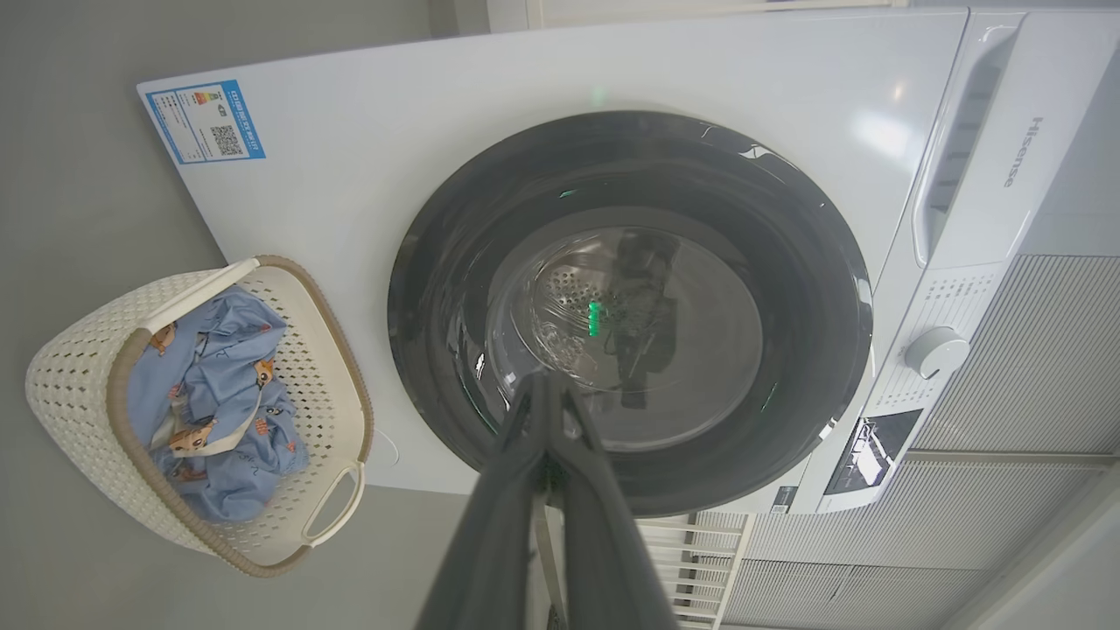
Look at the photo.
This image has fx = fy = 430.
Would the blue sticker near <199, 112> be right of centre in a horizontally flipped copy of this image? yes
Is it a mistake to try to cover the basket near <80, 368> with a cloth cut exactly to the outline of the blue sticker near <199, 112>? yes
